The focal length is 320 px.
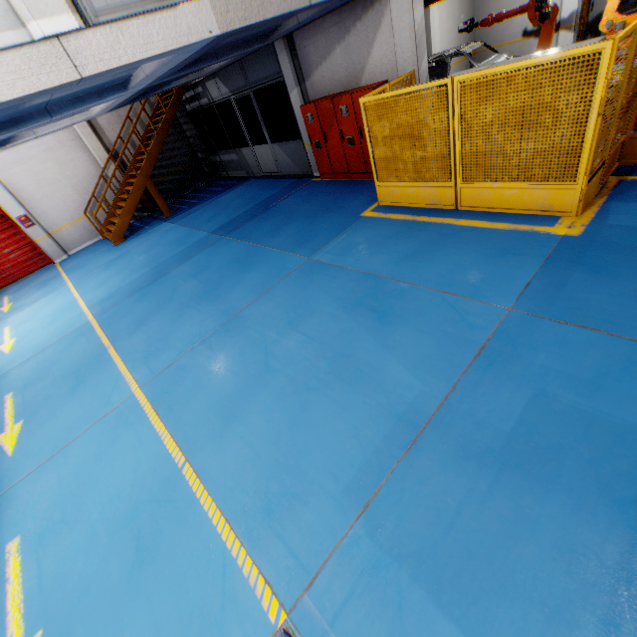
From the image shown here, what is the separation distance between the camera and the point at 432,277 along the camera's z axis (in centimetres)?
509

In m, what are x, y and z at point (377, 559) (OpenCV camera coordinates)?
(0.48, 1.96, 2.59)

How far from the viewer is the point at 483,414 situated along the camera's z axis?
3.21 m

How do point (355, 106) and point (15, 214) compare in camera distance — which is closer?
point (355, 106)

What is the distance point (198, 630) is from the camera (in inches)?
102

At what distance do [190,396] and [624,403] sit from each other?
5.03m

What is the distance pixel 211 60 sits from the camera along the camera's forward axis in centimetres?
777

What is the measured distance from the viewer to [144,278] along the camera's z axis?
29.2 ft

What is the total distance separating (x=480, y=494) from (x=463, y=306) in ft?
8.08

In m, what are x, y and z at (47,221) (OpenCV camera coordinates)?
(-10.94, -3.92, 12.85)

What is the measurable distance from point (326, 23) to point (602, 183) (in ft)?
24.2

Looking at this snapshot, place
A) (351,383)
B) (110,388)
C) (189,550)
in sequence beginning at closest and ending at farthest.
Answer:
(189,550) < (351,383) < (110,388)

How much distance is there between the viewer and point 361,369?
4.11 m

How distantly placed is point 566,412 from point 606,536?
101 centimetres

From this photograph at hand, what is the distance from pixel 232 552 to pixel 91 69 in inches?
222

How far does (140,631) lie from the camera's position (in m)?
2.71

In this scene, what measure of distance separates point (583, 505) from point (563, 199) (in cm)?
469

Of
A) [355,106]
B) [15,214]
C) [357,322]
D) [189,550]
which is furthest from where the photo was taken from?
[15,214]

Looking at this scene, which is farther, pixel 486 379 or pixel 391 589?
pixel 486 379

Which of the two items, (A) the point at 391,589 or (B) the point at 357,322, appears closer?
(A) the point at 391,589

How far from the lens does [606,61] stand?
390cm

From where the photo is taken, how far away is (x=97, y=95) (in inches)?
258

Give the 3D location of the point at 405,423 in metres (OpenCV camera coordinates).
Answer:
(0.93, 1.12, 3.38)
